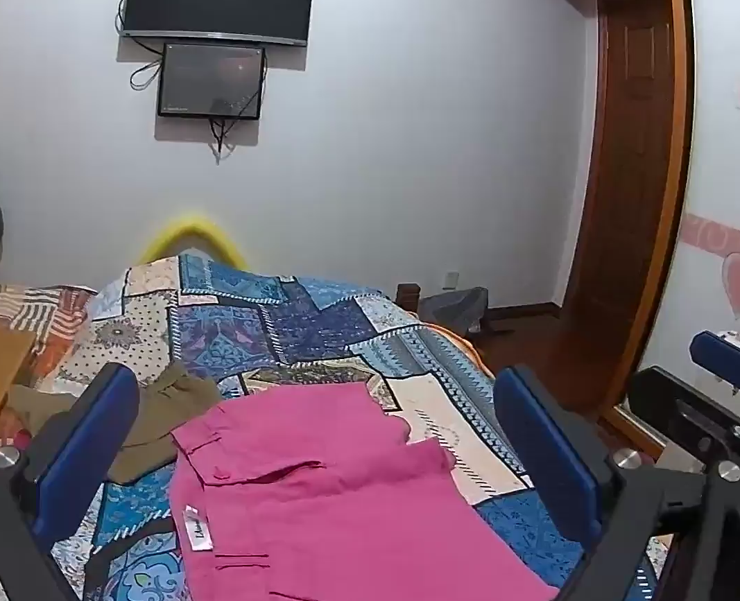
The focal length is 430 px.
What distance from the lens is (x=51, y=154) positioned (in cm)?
123.7

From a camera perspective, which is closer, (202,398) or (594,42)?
(202,398)

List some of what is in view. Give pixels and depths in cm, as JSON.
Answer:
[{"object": "bright pink folded cotton pants", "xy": [335, 527], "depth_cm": 37.3}, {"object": "blue patchwork quilt", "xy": [286, 326], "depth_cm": 88.5}]

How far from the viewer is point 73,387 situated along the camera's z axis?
572 millimetres

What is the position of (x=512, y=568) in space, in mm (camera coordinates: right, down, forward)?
(153, 277, 357)

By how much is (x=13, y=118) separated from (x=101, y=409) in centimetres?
180.3

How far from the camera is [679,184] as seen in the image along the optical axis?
1.113 metres

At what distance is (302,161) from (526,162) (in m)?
1.237

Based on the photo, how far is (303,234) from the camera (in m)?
1.787

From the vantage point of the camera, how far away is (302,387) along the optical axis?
0.614m

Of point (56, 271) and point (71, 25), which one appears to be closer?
point (71, 25)

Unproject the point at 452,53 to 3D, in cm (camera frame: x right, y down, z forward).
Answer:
(41.9, -112.6, 172.1)

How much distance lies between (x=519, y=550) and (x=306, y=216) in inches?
61.87

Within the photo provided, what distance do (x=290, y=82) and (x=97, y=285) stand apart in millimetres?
1164

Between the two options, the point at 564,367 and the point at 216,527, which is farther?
the point at 564,367

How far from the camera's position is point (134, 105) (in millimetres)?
1311

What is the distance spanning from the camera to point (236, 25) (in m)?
1.275

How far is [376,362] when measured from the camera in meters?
0.789
